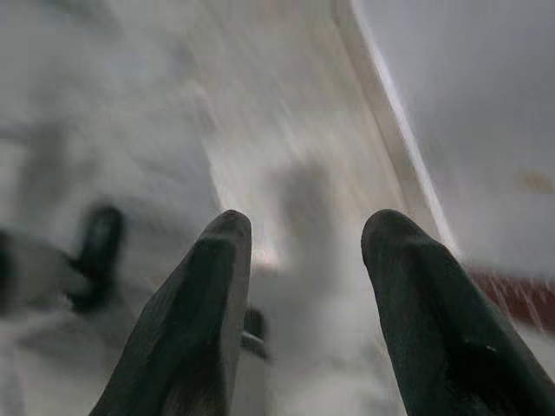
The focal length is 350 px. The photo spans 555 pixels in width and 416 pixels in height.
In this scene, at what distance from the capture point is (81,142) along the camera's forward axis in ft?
2.122

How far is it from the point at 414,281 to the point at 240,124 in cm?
61.2

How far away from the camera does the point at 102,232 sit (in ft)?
2.060

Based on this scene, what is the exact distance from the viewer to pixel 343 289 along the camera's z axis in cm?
62.6

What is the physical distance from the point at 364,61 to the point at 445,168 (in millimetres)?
252

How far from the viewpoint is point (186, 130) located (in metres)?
0.649

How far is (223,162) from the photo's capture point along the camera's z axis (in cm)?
64.4

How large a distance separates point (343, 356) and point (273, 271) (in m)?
0.194

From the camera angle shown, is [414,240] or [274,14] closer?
[414,240]

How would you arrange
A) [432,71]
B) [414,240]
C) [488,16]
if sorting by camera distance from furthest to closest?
[432,71], [488,16], [414,240]

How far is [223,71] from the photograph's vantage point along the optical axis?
66.1cm

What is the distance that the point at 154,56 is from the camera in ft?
2.178

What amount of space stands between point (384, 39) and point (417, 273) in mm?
615

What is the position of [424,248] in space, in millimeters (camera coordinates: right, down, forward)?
(31, 9, 73)

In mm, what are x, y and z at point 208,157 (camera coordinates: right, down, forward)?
(-124, -85, 644)

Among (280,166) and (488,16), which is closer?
(488,16)

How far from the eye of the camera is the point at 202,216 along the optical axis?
634 millimetres

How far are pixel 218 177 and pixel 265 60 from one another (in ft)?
0.785

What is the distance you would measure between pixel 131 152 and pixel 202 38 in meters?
0.255

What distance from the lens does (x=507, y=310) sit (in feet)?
1.442

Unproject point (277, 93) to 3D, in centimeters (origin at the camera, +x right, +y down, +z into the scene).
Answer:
(0.2, -20.6, 65.6)

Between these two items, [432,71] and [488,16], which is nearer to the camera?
[488,16]

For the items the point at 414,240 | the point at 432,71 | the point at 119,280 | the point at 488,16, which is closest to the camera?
the point at 414,240
